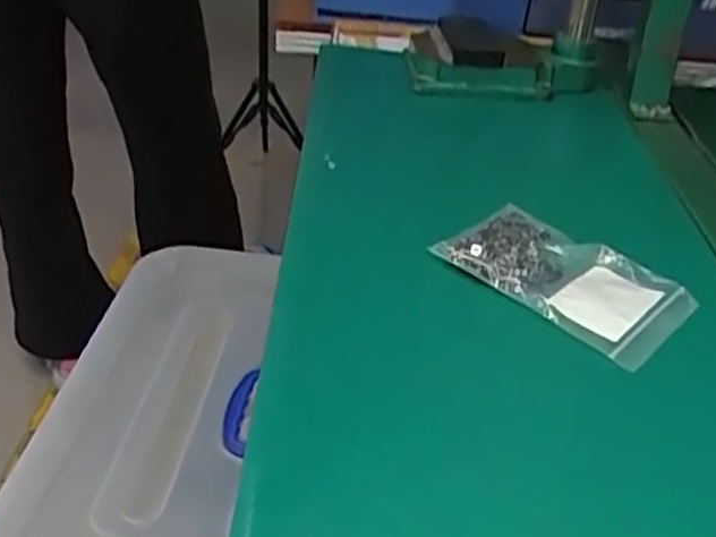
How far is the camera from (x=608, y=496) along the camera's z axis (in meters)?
0.601

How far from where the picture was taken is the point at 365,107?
0.941 metres

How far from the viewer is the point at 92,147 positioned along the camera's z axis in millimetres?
1469

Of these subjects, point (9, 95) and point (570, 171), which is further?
point (9, 95)

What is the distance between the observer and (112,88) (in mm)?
1347

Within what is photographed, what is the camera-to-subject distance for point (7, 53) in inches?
50.27

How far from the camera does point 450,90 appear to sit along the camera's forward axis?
2.679ft

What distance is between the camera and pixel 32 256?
1.451m

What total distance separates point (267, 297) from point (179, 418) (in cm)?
18.3

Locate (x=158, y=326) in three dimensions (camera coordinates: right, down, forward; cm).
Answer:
(-27.1, 7.9, 116.1)

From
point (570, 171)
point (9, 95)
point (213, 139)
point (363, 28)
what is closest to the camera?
point (570, 171)

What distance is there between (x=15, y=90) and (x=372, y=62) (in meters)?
0.660

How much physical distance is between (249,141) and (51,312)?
3.785 ft

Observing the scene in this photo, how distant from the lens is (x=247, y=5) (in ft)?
7.018

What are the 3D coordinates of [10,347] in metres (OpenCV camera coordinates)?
(-0.661, 0.150, 1.645)

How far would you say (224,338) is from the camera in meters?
1.051

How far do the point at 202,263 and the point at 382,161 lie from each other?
0.317 m

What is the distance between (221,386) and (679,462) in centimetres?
60.9

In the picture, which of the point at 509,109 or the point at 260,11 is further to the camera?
the point at 260,11

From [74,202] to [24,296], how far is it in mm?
191

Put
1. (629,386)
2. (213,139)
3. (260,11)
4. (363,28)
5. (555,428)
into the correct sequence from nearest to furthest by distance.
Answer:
(629,386), (555,428), (363,28), (213,139), (260,11)

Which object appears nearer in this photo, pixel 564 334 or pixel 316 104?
pixel 564 334

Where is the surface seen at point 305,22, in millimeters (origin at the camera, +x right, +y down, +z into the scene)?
(-64, -302, 1040)
